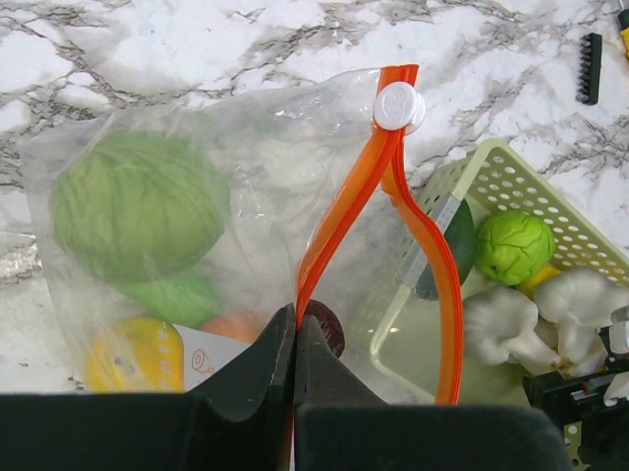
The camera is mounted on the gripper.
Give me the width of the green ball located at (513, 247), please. 3 inches
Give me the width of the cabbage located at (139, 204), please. 5 inches
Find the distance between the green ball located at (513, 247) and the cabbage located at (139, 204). 12 inches
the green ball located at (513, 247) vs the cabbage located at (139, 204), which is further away the green ball
